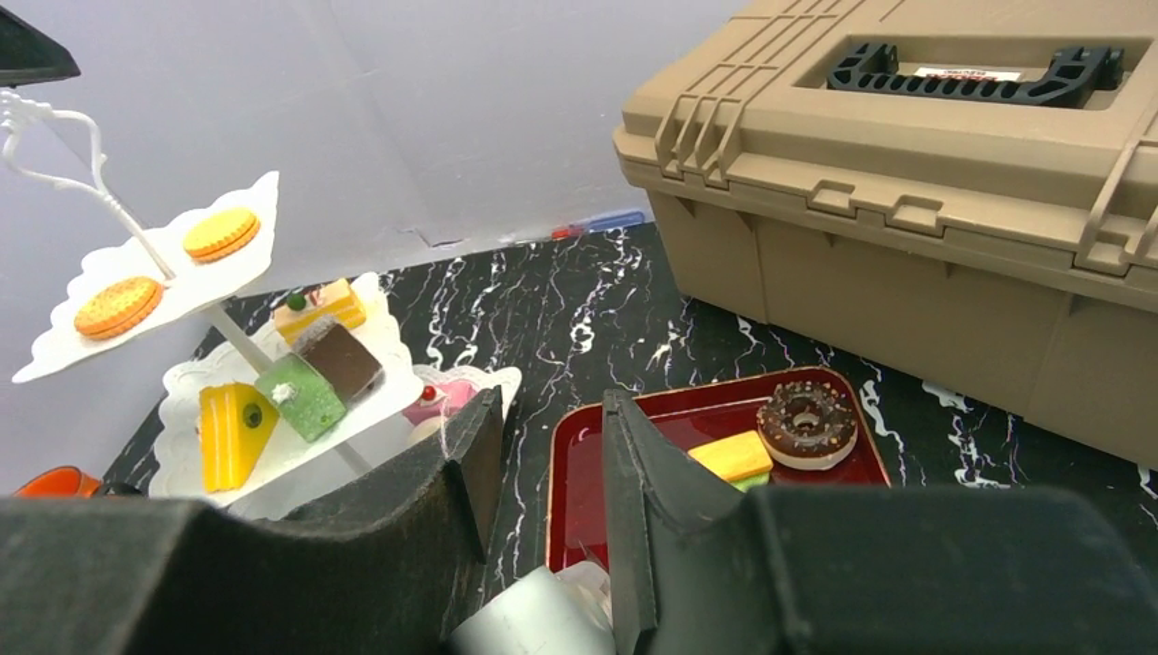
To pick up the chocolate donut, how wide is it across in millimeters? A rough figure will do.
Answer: Edge to edge, the chocolate donut spans 66 mm.
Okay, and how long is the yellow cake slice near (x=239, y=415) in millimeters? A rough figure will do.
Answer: From one end to the other, the yellow cake slice near (x=239, y=415) is roughly 70 mm.
